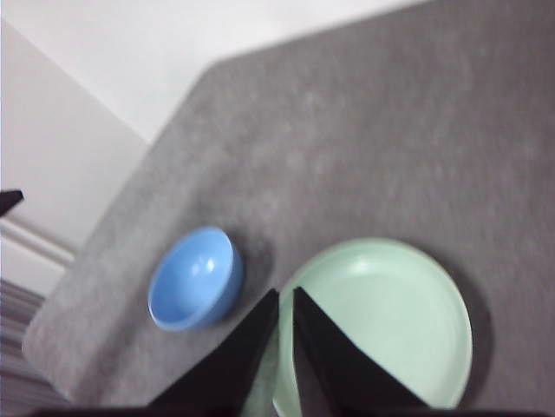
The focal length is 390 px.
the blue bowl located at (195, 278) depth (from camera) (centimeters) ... 54.5
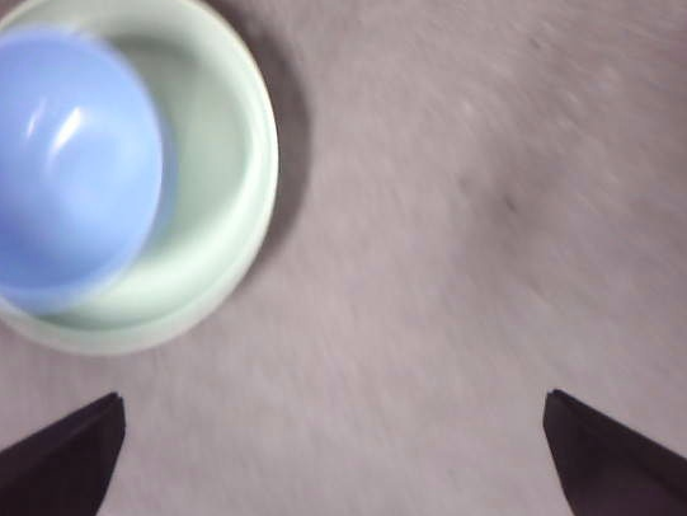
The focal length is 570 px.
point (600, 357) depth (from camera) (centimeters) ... 29.1
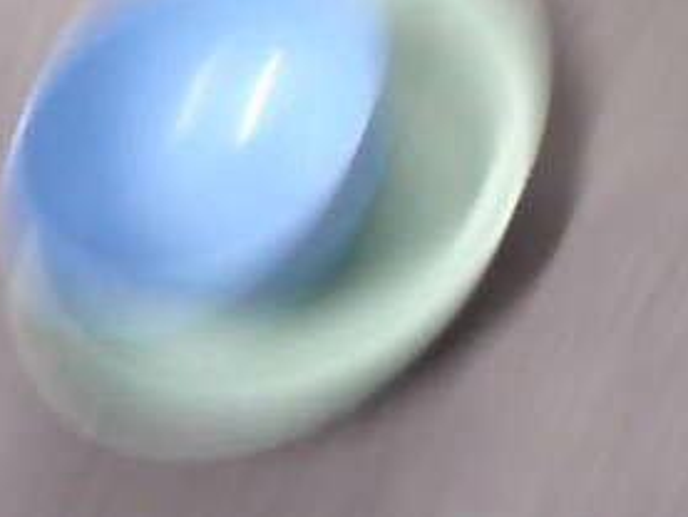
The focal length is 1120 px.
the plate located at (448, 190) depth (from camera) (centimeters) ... 40.0
